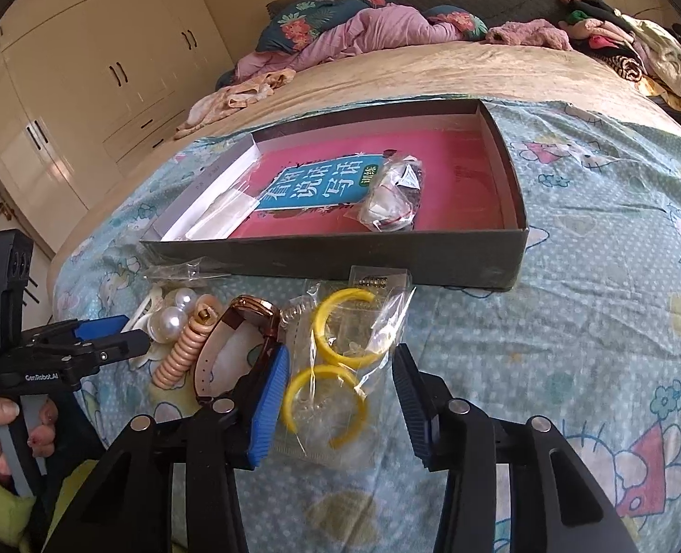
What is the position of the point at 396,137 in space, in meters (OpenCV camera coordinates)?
(0.062, -0.153, 0.287)

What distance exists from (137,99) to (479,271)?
2.56 m

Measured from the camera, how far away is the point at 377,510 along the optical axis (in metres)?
0.09

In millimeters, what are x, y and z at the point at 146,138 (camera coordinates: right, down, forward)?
(-1542, -1105, 1704)

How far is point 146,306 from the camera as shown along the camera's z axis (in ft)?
0.66

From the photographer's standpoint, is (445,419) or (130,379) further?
(130,379)

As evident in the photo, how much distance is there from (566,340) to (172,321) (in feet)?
0.77

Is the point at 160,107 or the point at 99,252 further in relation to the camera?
the point at 160,107

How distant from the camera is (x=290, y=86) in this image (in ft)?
2.74

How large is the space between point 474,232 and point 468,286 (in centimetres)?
4.0

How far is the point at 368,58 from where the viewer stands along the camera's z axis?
35.65 inches

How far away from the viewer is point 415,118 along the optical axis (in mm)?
279

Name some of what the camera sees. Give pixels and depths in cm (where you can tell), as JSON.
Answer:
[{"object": "bagged yellow bangles", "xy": [339, 371]}, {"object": "box", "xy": [390, 258], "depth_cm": 14.3}]

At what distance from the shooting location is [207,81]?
6.656ft

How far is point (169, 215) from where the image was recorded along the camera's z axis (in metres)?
0.26

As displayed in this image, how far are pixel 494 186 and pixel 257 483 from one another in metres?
0.25

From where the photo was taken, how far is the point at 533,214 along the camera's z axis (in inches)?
6.48

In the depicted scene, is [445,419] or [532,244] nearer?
[445,419]
